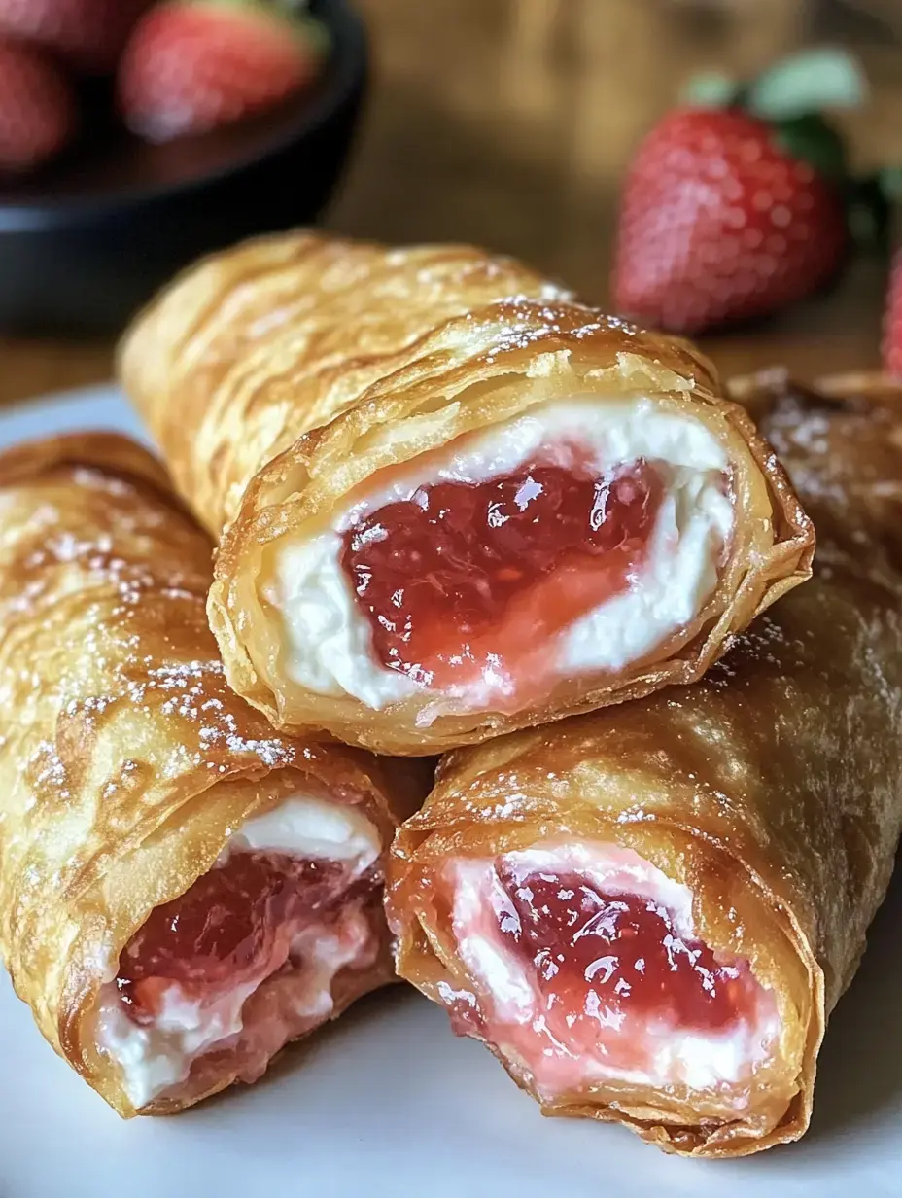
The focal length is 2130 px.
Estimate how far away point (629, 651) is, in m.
0.18
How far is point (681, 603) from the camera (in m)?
0.18
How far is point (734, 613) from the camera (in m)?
0.18
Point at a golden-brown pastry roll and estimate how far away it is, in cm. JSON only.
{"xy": [452, 488], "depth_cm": 18.1}
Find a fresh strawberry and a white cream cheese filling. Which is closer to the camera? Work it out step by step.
Fresh strawberry: at (721, 223), depth ≈ 30.1 cm
White cream cheese filling: at (486, 458), depth ≈ 18.0 cm
Depths: 18.0 < 30.1
Closer: white cream cheese filling
